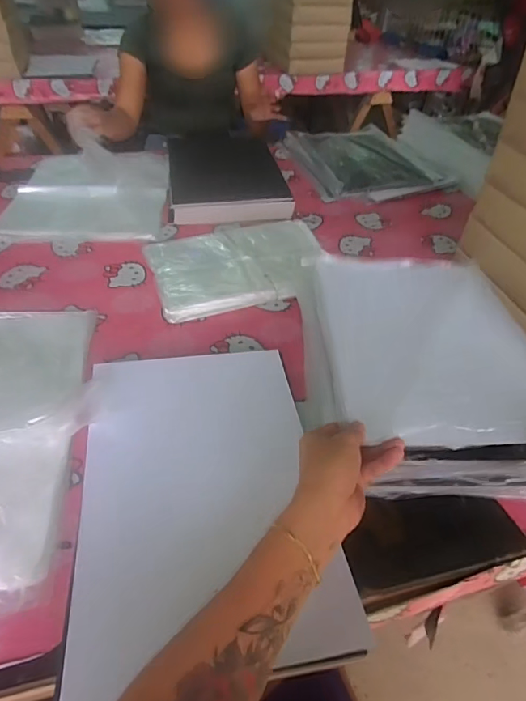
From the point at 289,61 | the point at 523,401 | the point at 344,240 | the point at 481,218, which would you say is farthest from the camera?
the point at 289,61

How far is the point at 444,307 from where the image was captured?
67.9cm

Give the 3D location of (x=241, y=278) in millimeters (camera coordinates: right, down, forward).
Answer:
(-37, -126, 811)

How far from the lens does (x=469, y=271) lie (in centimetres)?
74.4

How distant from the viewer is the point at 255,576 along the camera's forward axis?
34.0cm

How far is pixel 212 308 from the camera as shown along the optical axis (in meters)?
0.769

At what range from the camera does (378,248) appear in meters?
0.959

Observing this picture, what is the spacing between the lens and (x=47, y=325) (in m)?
0.707

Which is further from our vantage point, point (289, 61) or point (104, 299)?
point (289, 61)

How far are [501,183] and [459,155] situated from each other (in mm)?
580

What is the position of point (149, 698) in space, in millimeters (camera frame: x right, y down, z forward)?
(-69, 210, 281)

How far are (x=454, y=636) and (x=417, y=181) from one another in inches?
45.02

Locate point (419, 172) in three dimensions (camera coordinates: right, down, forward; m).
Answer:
(0.408, -0.463, 1.211)

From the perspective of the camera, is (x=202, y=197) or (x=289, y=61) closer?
(x=202, y=197)

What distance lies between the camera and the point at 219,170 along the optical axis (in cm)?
153.0

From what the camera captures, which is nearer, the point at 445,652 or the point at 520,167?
the point at 520,167

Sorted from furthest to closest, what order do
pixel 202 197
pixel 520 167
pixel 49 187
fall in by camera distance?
1. pixel 202 197
2. pixel 49 187
3. pixel 520 167

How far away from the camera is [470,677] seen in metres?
1.105

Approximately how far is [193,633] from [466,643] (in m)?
1.126

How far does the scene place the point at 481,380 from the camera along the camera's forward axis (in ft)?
1.836

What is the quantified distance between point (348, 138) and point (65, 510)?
127.2 cm

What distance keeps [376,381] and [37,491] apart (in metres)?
0.402

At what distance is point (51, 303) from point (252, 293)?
334mm
